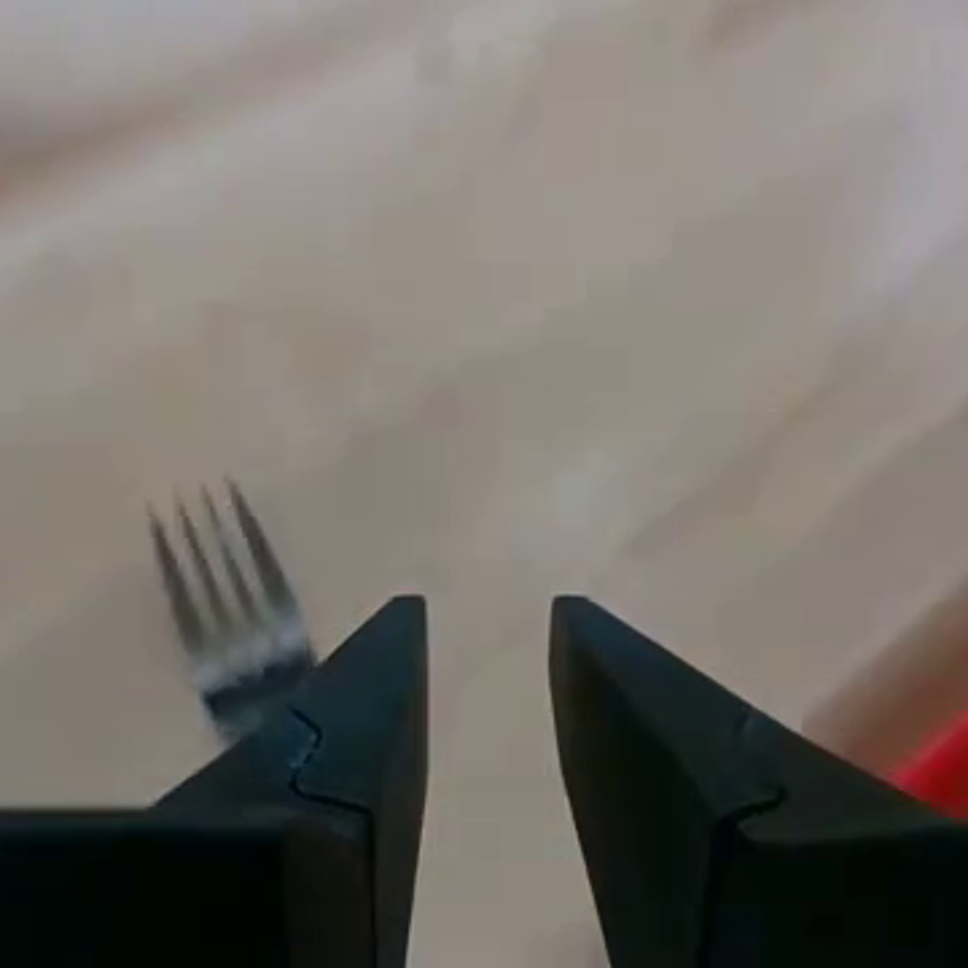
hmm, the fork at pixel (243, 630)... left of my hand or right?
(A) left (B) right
A
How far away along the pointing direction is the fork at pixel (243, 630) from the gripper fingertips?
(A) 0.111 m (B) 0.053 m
A
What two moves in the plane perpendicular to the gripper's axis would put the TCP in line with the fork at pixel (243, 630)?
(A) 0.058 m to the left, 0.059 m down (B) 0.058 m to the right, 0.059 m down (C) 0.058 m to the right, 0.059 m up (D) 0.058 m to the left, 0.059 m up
A
